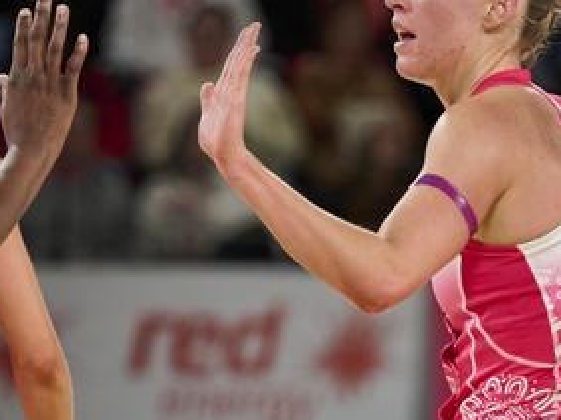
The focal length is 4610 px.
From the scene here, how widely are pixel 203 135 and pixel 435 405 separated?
37.3 feet

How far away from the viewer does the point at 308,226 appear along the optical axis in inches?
310

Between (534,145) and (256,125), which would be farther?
(256,125)

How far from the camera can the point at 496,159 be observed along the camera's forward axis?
8.12 metres

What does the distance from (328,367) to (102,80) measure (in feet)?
9.15

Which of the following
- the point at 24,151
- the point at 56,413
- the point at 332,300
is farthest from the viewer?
the point at 332,300

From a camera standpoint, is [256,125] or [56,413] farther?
[256,125]

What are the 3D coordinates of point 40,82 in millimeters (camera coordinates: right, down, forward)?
(-385, -205, 7387)

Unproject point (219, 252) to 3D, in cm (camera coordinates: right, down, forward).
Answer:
(-27, 18, 1987)

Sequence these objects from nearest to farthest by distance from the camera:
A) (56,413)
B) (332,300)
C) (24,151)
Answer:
(24,151)
(56,413)
(332,300)

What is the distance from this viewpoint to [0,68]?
22.5 m

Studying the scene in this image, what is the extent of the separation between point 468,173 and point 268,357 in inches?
453

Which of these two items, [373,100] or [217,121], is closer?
[217,121]

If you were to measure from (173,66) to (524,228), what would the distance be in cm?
1433

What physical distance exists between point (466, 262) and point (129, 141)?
13273 millimetres

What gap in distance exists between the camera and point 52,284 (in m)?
20.0

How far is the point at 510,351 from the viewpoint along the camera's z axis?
8.20 m

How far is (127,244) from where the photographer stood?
20.2 metres

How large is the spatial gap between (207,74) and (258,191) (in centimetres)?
1356

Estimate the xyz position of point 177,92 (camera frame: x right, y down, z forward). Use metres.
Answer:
(-0.47, -0.54, 21.19)

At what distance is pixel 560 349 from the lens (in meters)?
8.16

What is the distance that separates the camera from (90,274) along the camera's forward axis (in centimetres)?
1998

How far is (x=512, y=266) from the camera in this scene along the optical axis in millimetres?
8180
